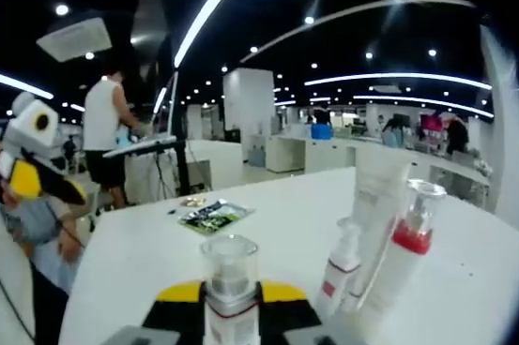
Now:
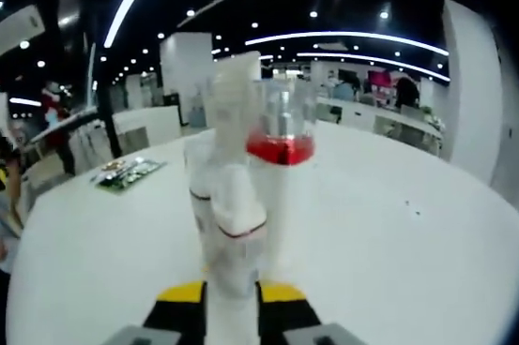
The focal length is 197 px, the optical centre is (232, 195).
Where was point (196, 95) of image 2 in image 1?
[258, 133]
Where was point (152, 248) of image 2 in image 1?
hidden
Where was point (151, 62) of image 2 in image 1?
[213, 94]
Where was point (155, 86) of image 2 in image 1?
[216, 119]
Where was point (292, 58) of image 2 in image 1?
[348, 101]
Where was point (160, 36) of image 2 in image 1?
[224, 69]
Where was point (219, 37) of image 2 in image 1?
[280, 75]
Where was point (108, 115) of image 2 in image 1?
[182, 146]
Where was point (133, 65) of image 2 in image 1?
[196, 95]
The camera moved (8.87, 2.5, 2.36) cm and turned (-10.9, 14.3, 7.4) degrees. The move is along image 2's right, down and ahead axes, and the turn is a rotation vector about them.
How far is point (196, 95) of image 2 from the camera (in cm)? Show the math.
In image 1: (258, 133)
Lens distortion: too large to triangulate
Estimated depth ≈ 410.0 cm
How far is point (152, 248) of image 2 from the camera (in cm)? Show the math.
In image 1: hidden, so can't triangulate
Estimated depth ≈ 22.2 cm
